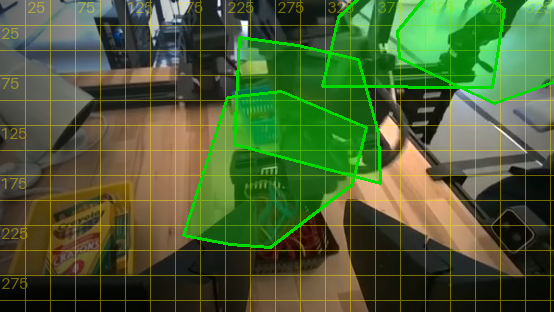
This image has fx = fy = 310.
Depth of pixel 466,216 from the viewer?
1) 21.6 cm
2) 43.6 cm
2
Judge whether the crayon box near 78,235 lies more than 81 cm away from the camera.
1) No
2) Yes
1
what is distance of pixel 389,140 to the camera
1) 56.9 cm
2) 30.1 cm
1
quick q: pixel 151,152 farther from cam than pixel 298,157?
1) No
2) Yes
2
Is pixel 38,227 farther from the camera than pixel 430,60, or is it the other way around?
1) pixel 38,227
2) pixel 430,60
2
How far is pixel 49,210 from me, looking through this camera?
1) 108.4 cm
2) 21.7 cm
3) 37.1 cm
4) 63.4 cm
3
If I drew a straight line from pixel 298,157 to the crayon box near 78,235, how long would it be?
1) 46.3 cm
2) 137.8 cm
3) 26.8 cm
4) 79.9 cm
3
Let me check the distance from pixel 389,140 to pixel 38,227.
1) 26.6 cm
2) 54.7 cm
2
